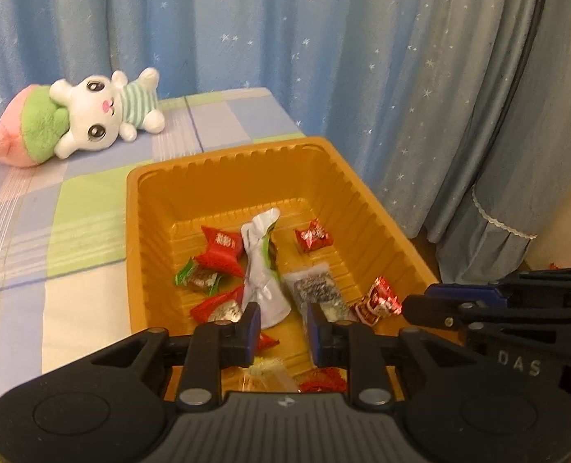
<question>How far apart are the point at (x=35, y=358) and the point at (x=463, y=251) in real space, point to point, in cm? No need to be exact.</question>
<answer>137 centimeters.</answer>
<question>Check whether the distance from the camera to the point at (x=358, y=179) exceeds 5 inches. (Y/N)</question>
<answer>Y.</answer>
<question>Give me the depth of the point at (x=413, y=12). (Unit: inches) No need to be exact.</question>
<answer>25 inches.</answer>
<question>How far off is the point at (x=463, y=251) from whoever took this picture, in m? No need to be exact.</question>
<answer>1.14 meters.</answer>
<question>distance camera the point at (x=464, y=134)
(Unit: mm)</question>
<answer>982 millimeters.</answer>
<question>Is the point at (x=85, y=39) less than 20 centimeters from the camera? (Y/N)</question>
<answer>N.</answer>
